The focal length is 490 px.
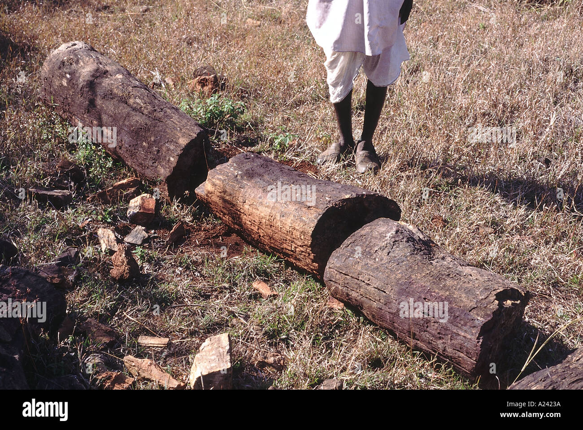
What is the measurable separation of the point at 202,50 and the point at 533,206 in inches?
152

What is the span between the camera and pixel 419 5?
707cm

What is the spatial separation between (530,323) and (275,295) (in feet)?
4.88

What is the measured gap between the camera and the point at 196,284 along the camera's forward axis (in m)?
3.09

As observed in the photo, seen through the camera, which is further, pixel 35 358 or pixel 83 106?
pixel 83 106

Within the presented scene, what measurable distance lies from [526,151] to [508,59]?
1738 mm

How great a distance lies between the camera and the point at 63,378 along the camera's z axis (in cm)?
229

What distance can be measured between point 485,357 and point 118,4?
699cm

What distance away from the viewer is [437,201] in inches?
148

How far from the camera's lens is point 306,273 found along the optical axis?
3146mm

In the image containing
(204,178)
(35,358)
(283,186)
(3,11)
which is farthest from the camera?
(3,11)

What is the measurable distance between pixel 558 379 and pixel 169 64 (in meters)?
4.69

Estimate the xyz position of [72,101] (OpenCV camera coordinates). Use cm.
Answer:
(-183, -95, 413)

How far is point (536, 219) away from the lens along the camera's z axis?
3.54m

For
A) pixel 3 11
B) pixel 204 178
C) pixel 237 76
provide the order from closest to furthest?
pixel 204 178
pixel 237 76
pixel 3 11

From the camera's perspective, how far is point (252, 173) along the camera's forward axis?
3.26 meters

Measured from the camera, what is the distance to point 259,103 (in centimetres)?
494

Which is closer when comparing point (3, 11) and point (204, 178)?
point (204, 178)

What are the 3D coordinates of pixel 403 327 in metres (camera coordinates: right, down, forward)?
(0.58, 0.58, 2.54)

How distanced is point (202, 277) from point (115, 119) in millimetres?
1540

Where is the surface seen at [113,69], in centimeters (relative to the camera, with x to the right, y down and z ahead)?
(-148, -121, 410)

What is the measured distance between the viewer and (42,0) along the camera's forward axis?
6.88 m

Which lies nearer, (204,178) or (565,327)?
(565,327)
